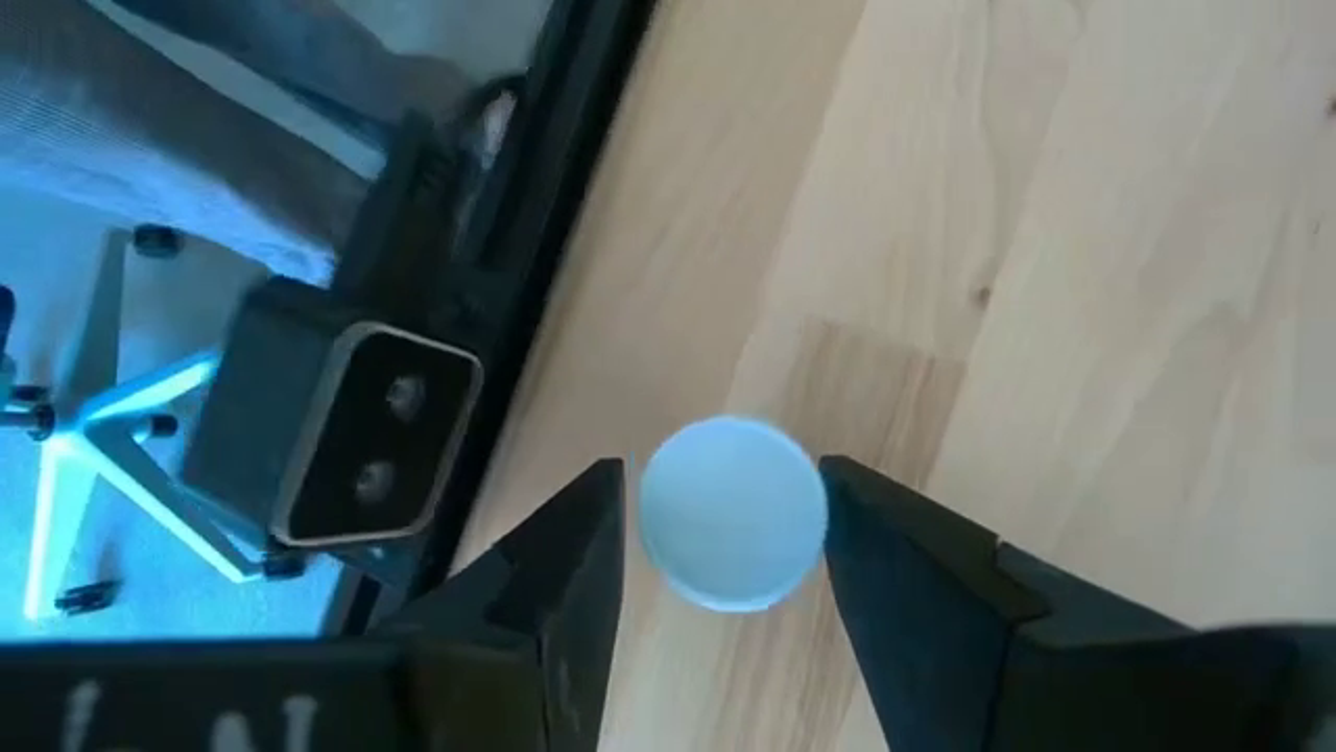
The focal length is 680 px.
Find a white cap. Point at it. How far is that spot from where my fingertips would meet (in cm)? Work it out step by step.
Where the fingertips would meet: at (727, 489), depth ≈ 10.9 cm
White cap: at (735, 514), depth ≈ 9.3 cm
Ahead = object depth − fingertip depth = 9.3 − 10.9 = -1.6 cm
Right of the fingertips ≈ 0.0 cm
Down from the fingertips ≈ 0.1 cm
Straight-line distance = √(ahead² + right² + down²) = √((-1.6)² + 0.0² + 0.1²) = 1.6 cm
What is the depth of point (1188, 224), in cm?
13.9
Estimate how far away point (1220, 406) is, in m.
0.134
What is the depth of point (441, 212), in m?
0.142
